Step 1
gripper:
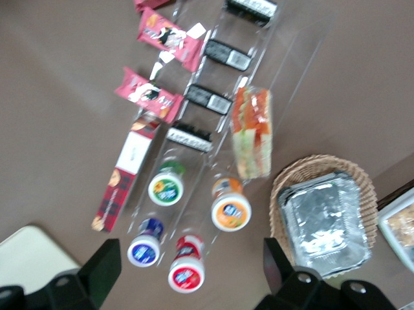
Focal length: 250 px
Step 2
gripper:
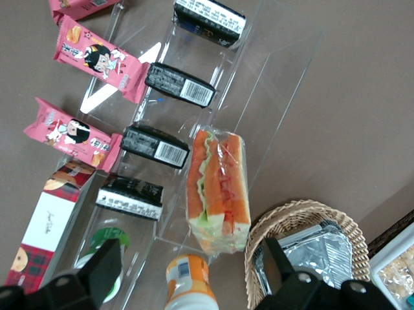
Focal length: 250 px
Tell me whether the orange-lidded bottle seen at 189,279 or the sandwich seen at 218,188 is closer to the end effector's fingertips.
The sandwich.
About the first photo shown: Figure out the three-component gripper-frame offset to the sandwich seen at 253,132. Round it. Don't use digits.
Right: six centimetres, up: six centimetres, forward: fifteen centimetres.
